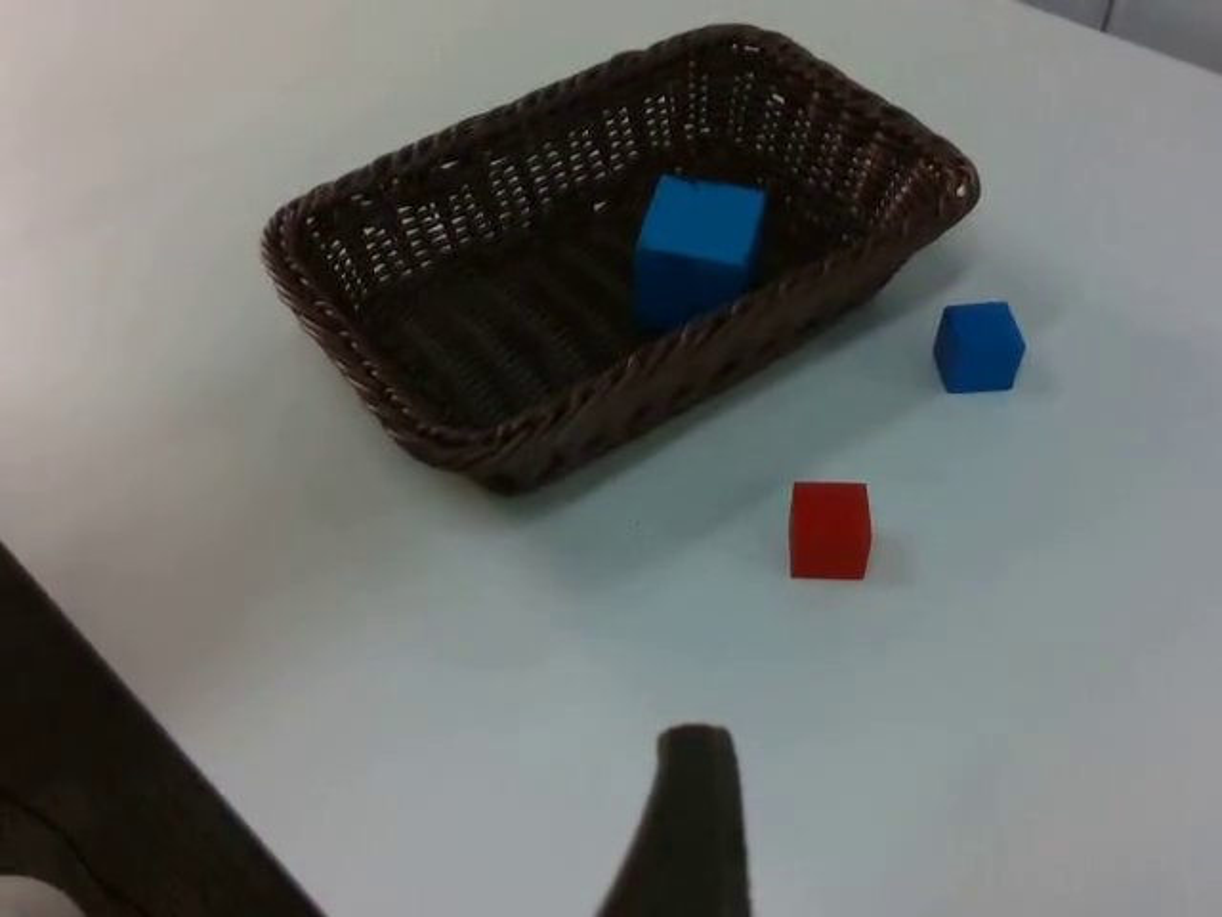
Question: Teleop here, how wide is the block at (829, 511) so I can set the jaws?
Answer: 3 cm

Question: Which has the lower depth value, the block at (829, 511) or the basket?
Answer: The block

